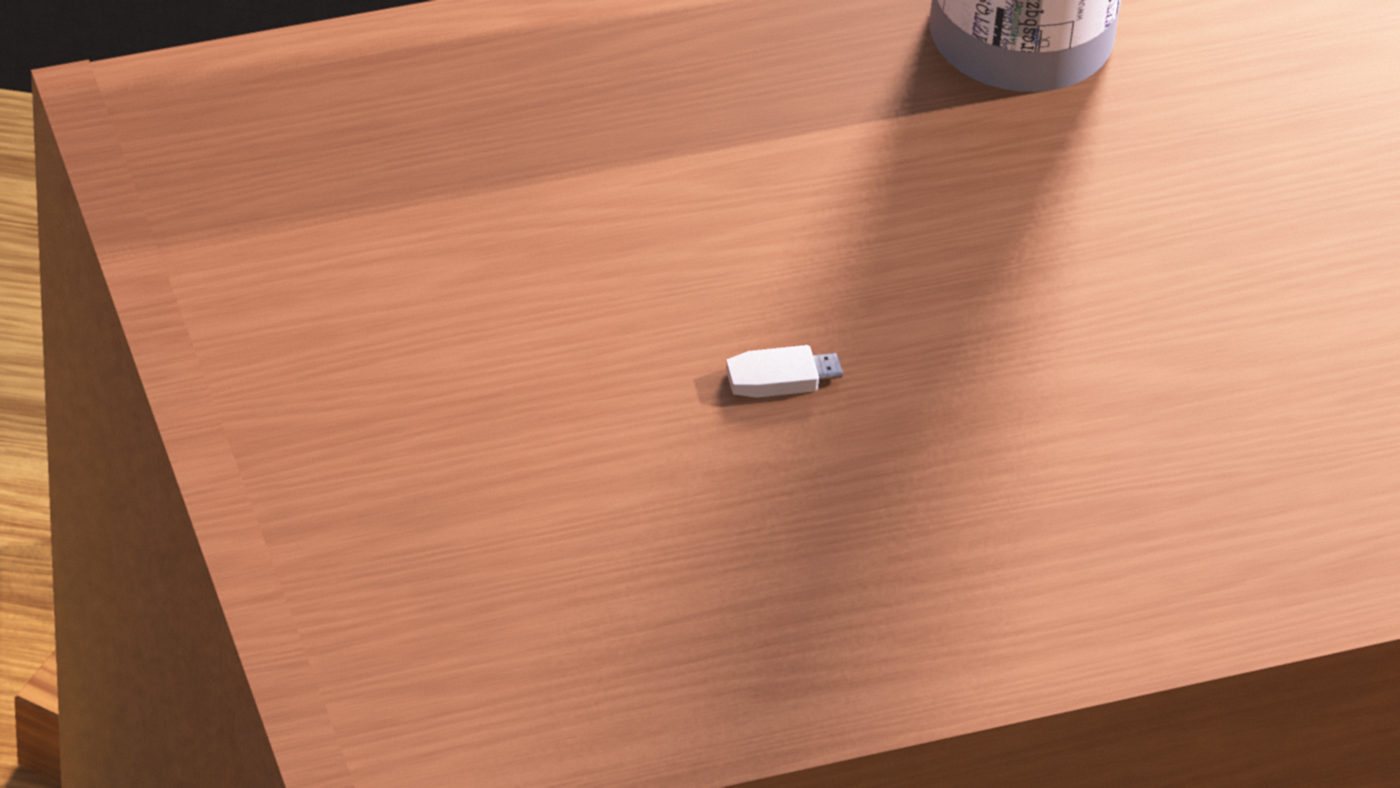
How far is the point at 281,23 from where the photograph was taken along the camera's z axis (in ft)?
7.523

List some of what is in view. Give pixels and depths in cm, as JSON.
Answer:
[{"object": "plug", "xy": [780, 371], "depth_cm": 146.0}]

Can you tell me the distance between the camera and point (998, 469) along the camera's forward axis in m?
1.447

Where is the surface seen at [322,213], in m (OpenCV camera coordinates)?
(-0.101, -0.048, 1.498)

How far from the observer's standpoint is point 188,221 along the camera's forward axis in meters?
1.493

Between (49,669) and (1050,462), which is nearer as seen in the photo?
(1050,462)

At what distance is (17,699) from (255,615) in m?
0.535

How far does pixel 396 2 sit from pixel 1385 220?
0.825m

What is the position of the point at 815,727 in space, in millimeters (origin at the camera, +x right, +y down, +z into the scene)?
(28, 82, 1383)

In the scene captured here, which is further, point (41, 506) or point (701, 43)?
point (41, 506)

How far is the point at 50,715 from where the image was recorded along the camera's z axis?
1913mm

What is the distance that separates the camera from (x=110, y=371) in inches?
58.96

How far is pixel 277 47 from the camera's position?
5.058ft

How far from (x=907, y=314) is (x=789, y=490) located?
0.072 meters

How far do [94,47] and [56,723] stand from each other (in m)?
0.478

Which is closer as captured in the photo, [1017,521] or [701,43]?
[1017,521]

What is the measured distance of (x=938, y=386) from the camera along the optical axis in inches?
57.73

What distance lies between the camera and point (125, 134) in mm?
1515
